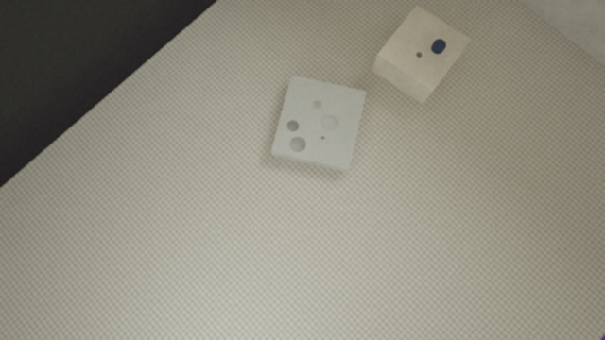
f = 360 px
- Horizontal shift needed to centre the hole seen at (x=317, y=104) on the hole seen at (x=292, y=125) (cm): 7.6 cm
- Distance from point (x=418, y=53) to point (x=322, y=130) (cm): 27.7 cm
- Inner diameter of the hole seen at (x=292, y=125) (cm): 2.8 cm
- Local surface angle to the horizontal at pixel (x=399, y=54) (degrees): 0°
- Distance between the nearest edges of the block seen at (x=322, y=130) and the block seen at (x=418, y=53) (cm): 6.7 cm
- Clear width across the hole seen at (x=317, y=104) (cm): 1.9 cm
